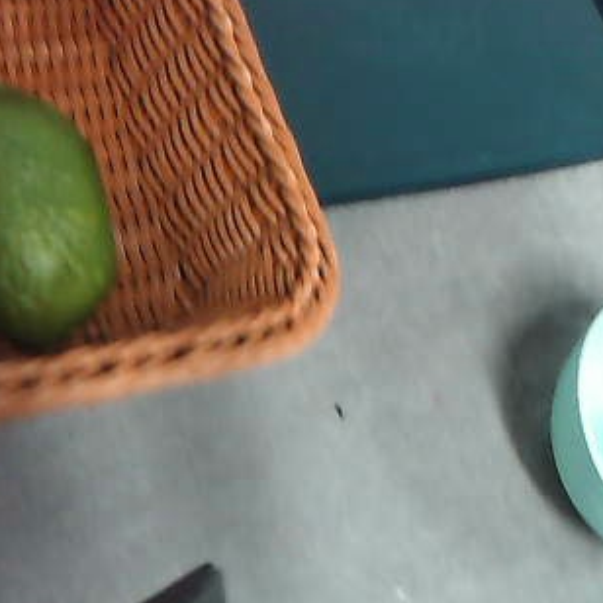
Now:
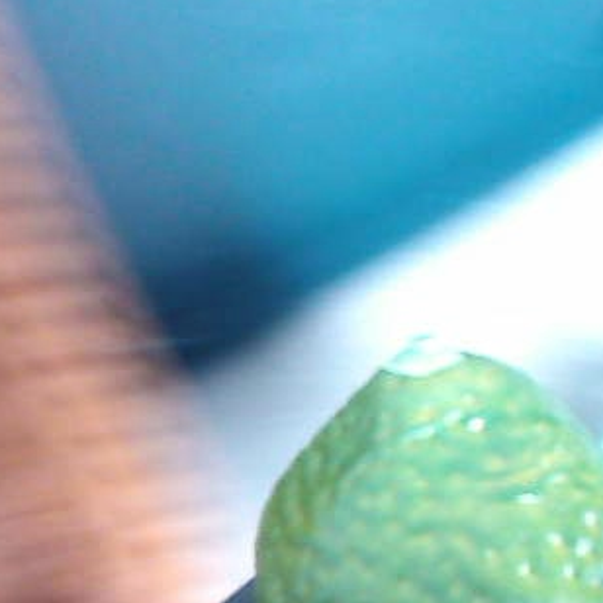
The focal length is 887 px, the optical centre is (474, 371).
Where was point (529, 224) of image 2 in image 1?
[518, 189]
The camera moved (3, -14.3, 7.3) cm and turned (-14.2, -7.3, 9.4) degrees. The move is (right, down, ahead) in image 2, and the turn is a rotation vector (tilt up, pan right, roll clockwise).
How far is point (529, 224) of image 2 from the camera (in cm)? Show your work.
Match in image 1: (518, 189)
Lens distortion: small
With the camera's turn undone = (518, 189) rotated by (14.2, 7.3, -9.4) degrees = (589, -77)
Disparity in y = -77 - 224 = -301 px
Pixels from centre = -77 - 371 = -448 px
Depth = (focal length * move down - pixels from centre * move ahead) / disparity = (887 * (-14.3) - (-448) * 7.3) / (-301) = (-12684.1 - (-3270.4)) / (-301) = -9413.7 / (-301) = 31.3 cm
